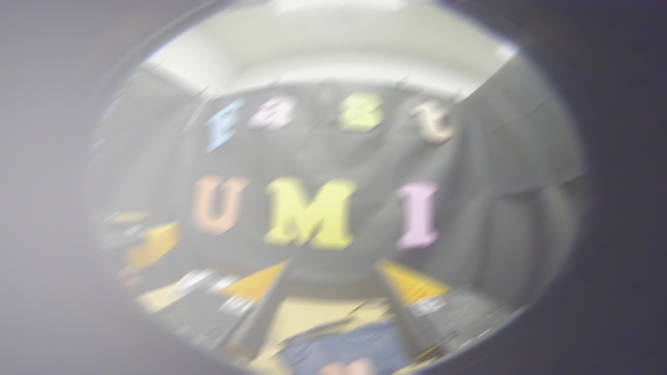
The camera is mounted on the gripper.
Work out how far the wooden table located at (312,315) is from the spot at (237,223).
About 23 inches

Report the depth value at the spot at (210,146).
About 27 inches

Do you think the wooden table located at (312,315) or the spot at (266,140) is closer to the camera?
The wooden table located at (312,315)

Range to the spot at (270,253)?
About 27 inches

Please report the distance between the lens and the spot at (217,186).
About 27 inches

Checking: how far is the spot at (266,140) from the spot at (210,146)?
About 13 inches

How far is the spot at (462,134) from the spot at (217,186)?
About 51 inches

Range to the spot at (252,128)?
About 29 inches

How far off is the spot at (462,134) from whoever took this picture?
About 26 inches

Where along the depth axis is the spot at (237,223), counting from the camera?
About 27 inches

